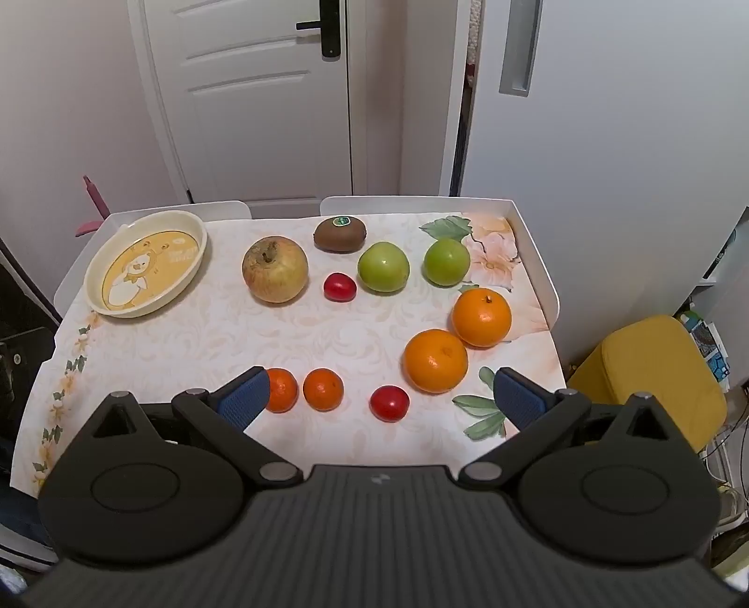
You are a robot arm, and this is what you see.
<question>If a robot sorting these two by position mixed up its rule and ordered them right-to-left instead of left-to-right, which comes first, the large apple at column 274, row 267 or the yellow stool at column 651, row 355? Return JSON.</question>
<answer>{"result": "the yellow stool"}</answer>
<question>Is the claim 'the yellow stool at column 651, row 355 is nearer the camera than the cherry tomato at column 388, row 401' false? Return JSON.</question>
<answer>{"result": "yes"}</answer>
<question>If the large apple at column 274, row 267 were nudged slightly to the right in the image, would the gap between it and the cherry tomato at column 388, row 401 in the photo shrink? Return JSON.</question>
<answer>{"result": "yes"}</answer>
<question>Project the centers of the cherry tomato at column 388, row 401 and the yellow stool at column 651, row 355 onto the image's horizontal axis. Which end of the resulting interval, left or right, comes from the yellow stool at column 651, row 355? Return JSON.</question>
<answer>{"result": "right"}</answer>
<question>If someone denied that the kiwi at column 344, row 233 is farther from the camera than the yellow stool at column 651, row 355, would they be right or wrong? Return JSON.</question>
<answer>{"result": "right"}</answer>
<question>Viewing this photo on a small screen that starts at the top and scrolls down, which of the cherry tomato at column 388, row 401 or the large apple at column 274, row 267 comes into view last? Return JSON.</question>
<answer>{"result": "the cherry tomato"}</answer>
